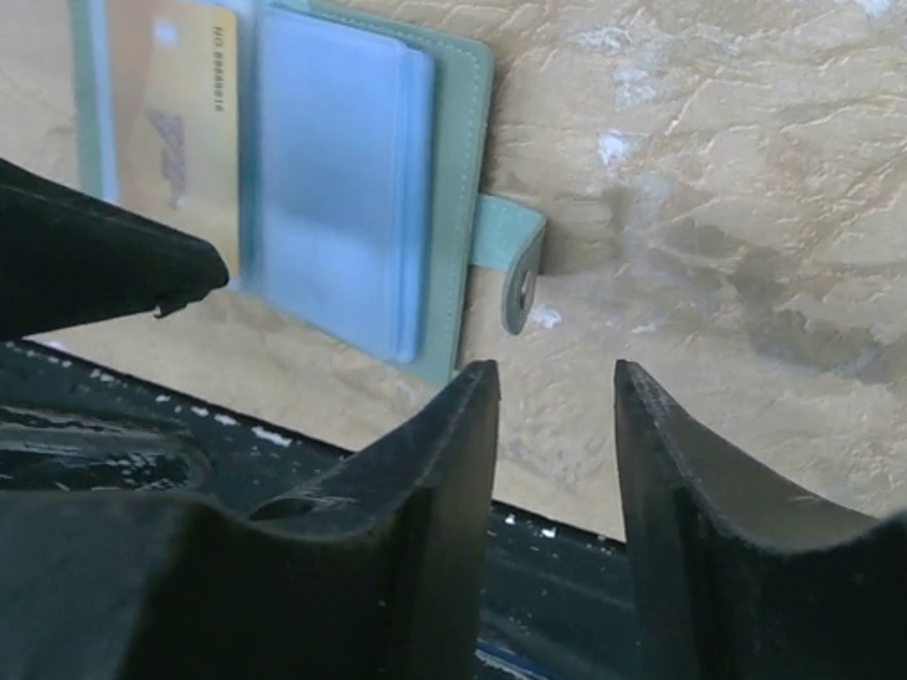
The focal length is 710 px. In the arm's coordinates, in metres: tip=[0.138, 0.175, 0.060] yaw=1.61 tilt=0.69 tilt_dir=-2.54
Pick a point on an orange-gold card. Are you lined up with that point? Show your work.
Orange-gold card: pixel (171, 58)
Where the gripper would land if lowered straight down: (631, 306)
Offset right in the image ≈ -0.146 m
Offset up in the image ≈ 0.066 m
Image right, in the arm's axes = (cos(yaw), sin(yaw)) = (cos(1.61), sin(1.61)) = (-0.039, 0.999)
Image up, in the arm's axes = (-sin(yaw), cos(yaw)) = (-0.999, -0.039)
Move = offset right × image right + offset up × image up = -0.146 × (-0.039, 0.999) + 0.066 × (-0.999, -0.039) = (-0.060, -0.148) m
Goal = tip + move = (0.138, 0.175) + (-0.060, -0.148) = (0.078, 0.027) m
Length of the move = √((-0.060)² + (-0.148)²) = 0.160 m
Lined up (within 0.02 m)? 0.160 ≥ 0.02, so no
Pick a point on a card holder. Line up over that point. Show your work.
Card holder: pixel (355, 139)
Where the gripper would land if lowered straight down: (631, 306)
Offset right in the image ≈ -0.074 m
Offset up in the image ≈ 0.044 m
Image right, in the arm's axes = (cos(yaw), sin(yaw)) = (cos(1.61), sin(1.61)) = (-0.039, 0.999)
Image up, in the arm's axes = (-sin(yaw), cos(yaw)) = (-0.999, -0.039)
Move = offset right × image right + offset up × image up = -0.074 × (-0.039, 0.999) + 0.044 × (-0.999, -0.039) = (-0.041, -0.076) m
Goal = tip + move = (0.138, 0.175) + (-0.041, -0.076) = (0.097, 0.099) m
Length of the move = √((-0.041)² + (-0.076)²) = 0.086 m
Already lined up (within 0.02 m)? 0.086 ≥ 0.02, so no
